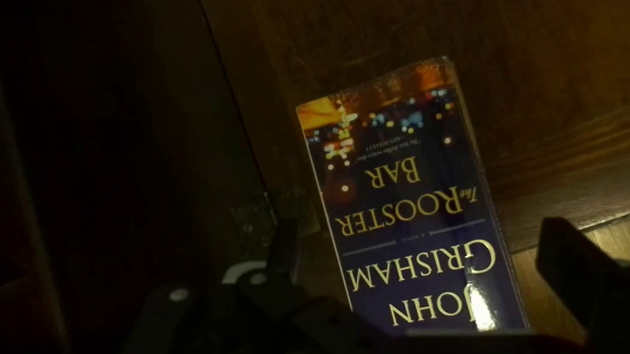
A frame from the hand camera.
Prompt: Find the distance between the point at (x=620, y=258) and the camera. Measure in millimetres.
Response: It's about 279 mm away.

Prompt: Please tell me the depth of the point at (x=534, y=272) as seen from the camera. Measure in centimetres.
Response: I'd say 29.0 cm.

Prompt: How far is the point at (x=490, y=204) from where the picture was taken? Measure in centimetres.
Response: 27.2 cm or so.

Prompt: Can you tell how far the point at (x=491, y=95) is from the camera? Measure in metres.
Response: About 0.299 m.

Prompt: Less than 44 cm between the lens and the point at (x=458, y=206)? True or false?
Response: true

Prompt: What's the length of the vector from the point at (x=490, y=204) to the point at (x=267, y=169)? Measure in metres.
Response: About 0.166 m apart.

